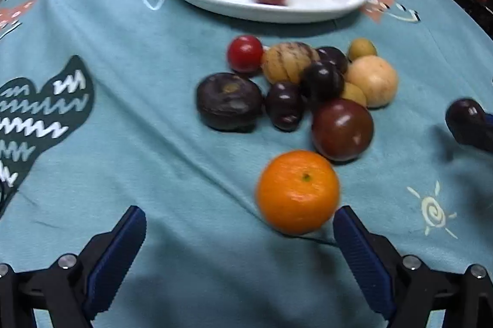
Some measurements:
**Question:** Is a left pan the correct fix for the pale yellow fruit at [361, 46] being off-centre? Return JSON.
**Answer:** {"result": "no"}

**Question:** A helper must lay a rope straight from the camera to one object. Which requires the shortest rope, the pale yellow fruit at [361, 46] or the orange at [297, 192]? Return JSON.
**Answer:** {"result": "the orange"}

**Question:** Under the rule 'ignore the pale yellow fruit at [361, 46] unless it is the nearer of it and the orange at [297, 192] to the lens', is the pale yellow fruit at [361, 46] ignored? Return JSON.
**Answer:** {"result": "yes"}

**Question:** To keep the pale round fruit at [370, 73] in view, which half of the photo should you cover, the left or right? Return JSON.
**Answer:** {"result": "left"}

